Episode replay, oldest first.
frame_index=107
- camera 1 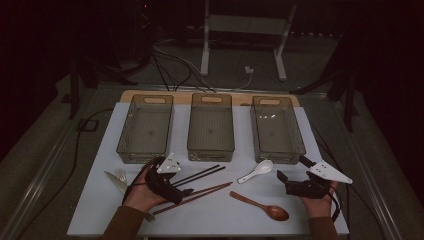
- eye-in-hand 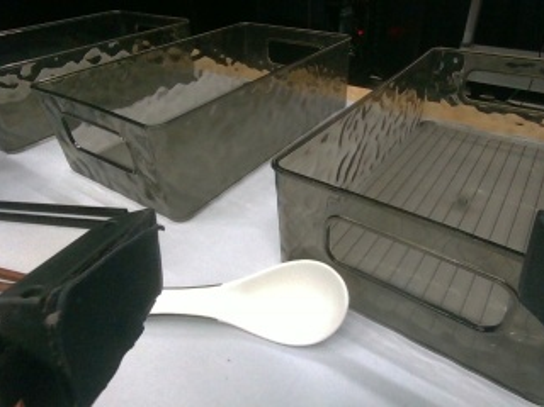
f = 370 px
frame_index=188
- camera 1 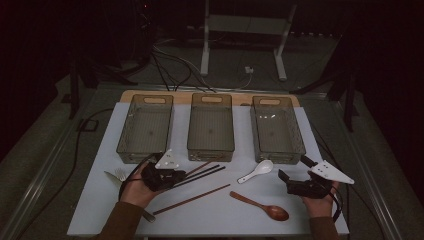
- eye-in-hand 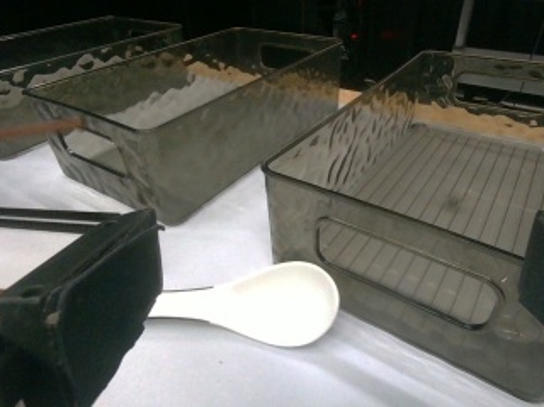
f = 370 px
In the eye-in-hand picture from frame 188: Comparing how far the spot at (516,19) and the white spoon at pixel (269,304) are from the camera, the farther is the spot at (516,19).
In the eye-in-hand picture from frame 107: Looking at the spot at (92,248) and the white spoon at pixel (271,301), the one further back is the white spoon at pixel (271,301).
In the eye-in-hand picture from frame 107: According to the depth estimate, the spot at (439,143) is 0.337 metres from the camera.
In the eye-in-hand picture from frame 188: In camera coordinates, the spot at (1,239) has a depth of 0.277 metres.
